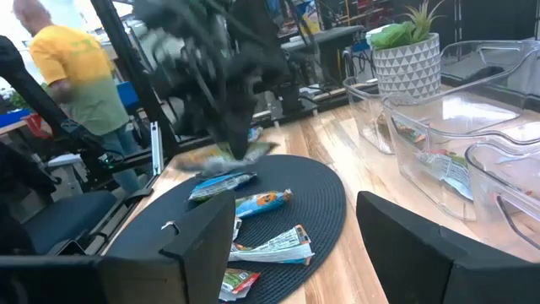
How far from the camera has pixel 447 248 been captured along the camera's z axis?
62 millimetres

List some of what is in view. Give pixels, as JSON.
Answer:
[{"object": "person", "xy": [76, 76]}]

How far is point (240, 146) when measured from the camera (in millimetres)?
338

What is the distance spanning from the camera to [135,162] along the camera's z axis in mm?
789

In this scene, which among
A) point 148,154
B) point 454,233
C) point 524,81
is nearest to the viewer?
point 454,233

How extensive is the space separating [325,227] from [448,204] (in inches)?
5.64

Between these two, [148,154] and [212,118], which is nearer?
[212,118]

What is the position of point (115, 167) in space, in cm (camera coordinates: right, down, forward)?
(-46.1, 4.3, 80.9)

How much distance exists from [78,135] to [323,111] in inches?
26.54

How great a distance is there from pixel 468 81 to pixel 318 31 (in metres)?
0.98

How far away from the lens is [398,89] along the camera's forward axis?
0.60 metres

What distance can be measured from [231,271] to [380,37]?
0.57m

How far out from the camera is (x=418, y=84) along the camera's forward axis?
586 millimetres

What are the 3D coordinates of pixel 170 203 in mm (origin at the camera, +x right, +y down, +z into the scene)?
(-192, 97, 523)

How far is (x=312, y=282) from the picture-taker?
0.28 metres

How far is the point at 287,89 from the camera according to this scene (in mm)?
735

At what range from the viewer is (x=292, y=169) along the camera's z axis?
0.50 m

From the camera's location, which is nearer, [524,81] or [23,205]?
[524,81]
